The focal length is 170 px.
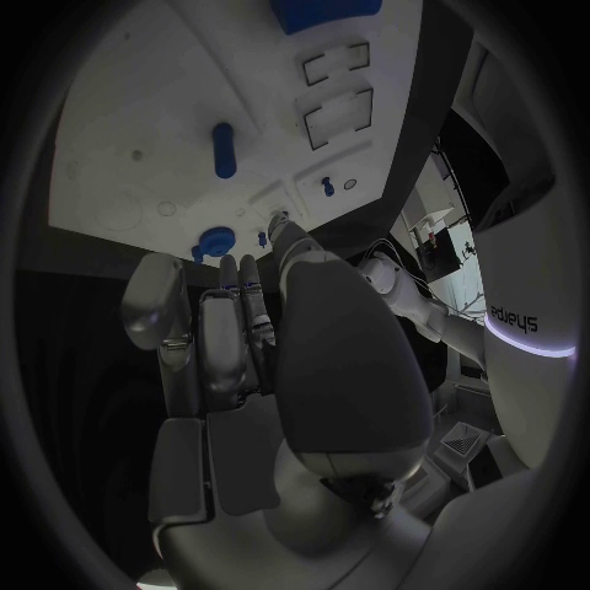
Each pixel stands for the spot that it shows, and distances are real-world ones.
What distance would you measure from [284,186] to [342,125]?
0.320 feet

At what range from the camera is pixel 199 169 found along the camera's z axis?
12.2 cm

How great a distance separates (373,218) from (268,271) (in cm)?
31.0

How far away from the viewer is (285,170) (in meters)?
0.177

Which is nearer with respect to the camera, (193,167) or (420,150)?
(193,167)

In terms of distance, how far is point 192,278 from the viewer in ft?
1.124

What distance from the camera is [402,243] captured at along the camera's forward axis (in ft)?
4.472

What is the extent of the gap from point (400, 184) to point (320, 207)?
186 millimetres

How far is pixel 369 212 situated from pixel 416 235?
1.533m

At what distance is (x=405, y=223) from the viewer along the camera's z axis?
4.415 feet

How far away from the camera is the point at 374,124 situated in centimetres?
13.4

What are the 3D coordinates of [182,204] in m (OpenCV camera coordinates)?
(-0.121, -0.081, 0.151)

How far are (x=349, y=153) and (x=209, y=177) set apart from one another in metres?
0.164

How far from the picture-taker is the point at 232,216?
216 millimetres

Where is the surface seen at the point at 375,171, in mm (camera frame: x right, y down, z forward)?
(134, -157, 215)

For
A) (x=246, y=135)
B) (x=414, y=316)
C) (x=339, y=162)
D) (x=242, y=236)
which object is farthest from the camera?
(x=414, y=316)

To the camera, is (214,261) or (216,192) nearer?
(216,192)

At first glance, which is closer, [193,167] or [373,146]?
[193,167]

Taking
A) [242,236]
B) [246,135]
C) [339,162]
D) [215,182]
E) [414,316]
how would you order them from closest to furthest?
1. [246,135]
2. [215,182]
3. [339,162]
4. [242,236]
5. [414,316]

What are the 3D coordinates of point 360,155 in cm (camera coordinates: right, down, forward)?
(9.2, -14.6, 17.7)

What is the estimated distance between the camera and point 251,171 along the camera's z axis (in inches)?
6.24

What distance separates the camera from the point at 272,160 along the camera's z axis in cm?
15.7

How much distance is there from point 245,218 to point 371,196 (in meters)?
0.241
